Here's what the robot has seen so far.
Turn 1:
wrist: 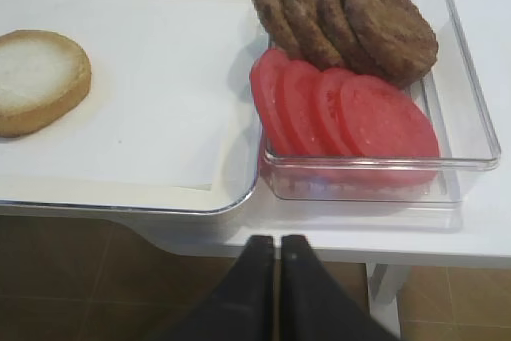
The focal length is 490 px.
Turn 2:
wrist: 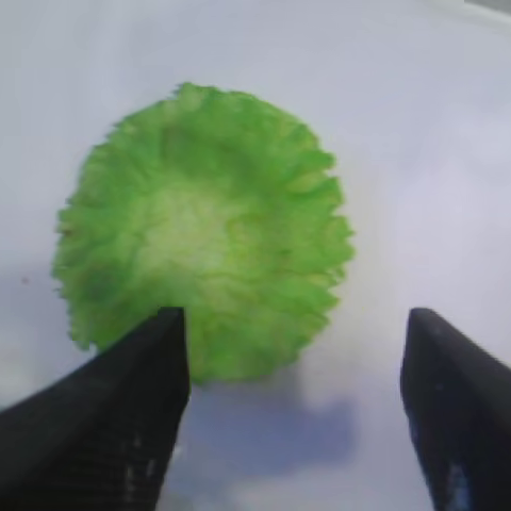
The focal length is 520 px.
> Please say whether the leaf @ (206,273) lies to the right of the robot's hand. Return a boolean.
false
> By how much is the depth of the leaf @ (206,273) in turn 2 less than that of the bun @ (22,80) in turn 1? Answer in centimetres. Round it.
15 centimetres
